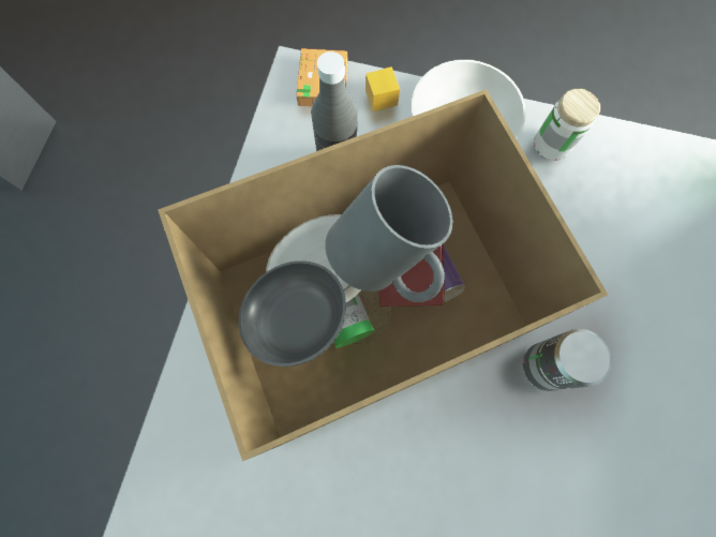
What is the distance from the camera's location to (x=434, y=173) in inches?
27.54

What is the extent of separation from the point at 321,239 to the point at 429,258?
23.1 cm

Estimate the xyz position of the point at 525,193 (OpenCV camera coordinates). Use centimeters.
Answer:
(18.9, -8.5, 54.6)

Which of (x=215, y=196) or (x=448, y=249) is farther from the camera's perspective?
(x=448, y=249)

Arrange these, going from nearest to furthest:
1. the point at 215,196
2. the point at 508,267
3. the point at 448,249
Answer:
the point at 215,196 < the point at 508,267 < the point at 448,249

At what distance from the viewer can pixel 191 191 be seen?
1.768 m

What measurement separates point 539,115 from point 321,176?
1.419ft

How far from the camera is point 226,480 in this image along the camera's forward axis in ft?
2.085

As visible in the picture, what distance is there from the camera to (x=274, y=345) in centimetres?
53.4

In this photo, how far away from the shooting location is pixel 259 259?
2.350 feet

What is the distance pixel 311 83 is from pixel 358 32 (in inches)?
54.00

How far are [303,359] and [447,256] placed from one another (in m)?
0.257

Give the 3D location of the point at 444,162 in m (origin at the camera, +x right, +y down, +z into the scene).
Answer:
(0.121, -0.148, 0.678)

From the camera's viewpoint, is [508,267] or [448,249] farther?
[448,249]

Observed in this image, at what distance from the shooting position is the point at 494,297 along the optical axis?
702mm

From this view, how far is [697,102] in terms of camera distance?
189.1 cm

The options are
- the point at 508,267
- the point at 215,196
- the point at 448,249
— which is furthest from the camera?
the point at 448,249

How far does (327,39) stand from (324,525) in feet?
6.014

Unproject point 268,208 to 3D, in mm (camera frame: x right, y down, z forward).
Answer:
(-107, -72, 589)

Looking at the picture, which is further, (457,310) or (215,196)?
(457,310)

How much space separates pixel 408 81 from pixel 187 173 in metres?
1.208

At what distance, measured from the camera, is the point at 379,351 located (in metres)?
0.680

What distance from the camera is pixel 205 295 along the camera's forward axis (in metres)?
0.538
